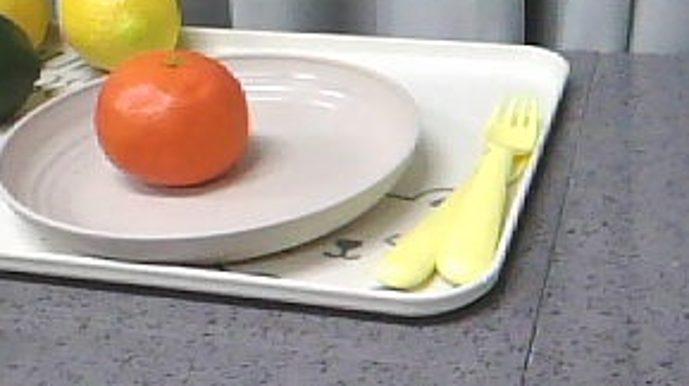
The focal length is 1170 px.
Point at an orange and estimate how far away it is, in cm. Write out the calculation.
Pixel: (172, 108)
Edges: (96, 116), (249, 116)
Size in the image = 249 − 96 = 153 px
Actual size ≈ 6.9 cm
Distance from the camera = focal length × actual size ÷ size in the image = 1170 × 6.9 ÷ 153 = 52.8 cm
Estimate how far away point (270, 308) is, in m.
0.473
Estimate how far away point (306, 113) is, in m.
0.627
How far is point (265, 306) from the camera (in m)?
0.475
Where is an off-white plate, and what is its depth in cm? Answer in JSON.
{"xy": [332, 125], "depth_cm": 61.0}
